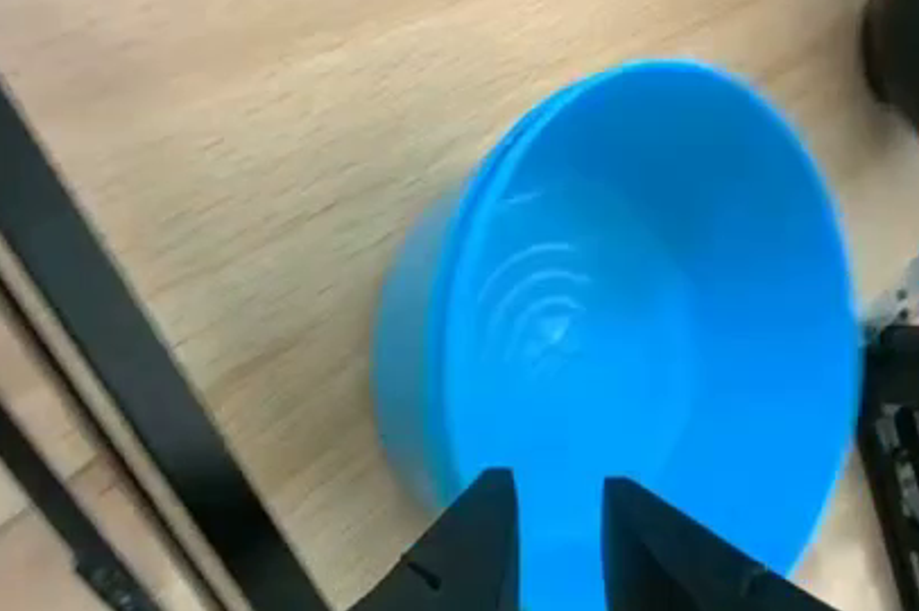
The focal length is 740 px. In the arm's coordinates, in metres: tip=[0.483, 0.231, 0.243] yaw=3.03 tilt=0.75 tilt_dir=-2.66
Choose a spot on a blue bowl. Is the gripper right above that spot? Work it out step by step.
Blue bowl: pixel (619, 338)
Where the gripper would land: (356, 474)
Offset right in the picture ≈ 0.066 m
Offset up in the picture ≈ 0.033 m
Picture right, in the arm's axes = (cos(yaw), sin(yaw)) = (cos(3.03), sin(3.03)) = (-0.994, 0.111)
Picture up, in the arm's axes = (-sin(yaw), cos(yaw)) = (-0.111, -0.994)
Move = offset right * picture right + offset up * picture up = 0.066 * (-0.994, 0.111) + 0.033 * (-0.111, -0.994) = (-0.069, -0.025) m
Goal = tip + move = (0.483, 0.231) + (-0.069, -0.025) = (0.414, 0.206) m
Distance to move = sqrt((-0.069)^2 + (-0.025)^2) = 0.073 m
Lined up (within 0.02 m)? 0.073 >= 0.02, so no
